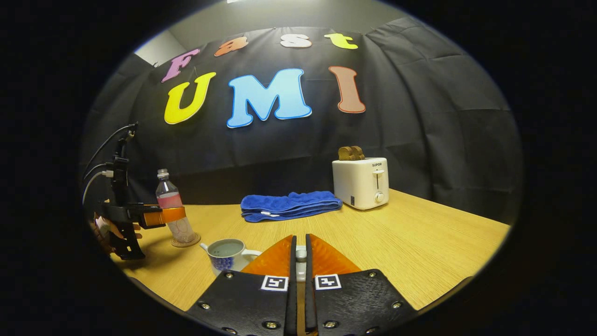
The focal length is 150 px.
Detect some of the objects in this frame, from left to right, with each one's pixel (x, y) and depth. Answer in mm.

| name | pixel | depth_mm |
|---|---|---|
| white blue mug | [229, 254] | 164 |
| blue towel | [255, 208] | 443 |
| colourful letter cutout | [285, 86] | 585 |
| colourful letter cutout | [350, 102] | 625 |
| white toaster | [363, 184] | 388 |

